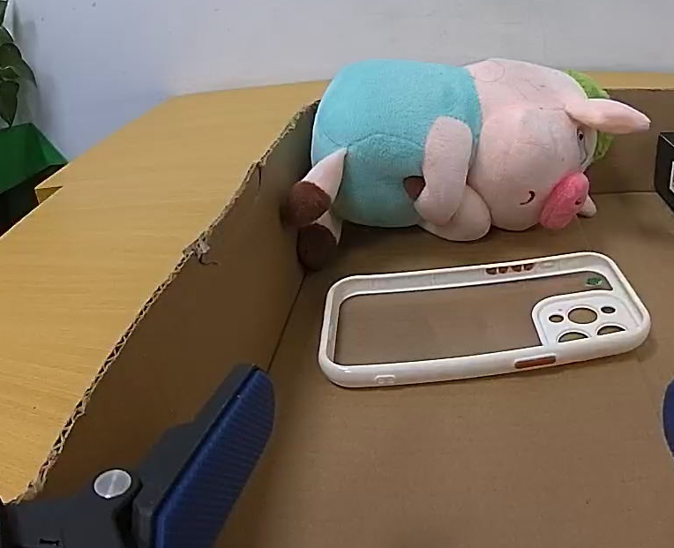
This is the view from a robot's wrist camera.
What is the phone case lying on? It is lying on the bottom of an open cardboard box.
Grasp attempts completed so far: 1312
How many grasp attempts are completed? 1312 grasp attempts.
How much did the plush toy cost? Can't tell from the photo.
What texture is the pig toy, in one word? Fuzzy
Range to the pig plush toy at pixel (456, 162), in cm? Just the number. 26.5
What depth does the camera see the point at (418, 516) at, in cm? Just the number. 17.0
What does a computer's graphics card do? It processes and renders images for display on a screen.
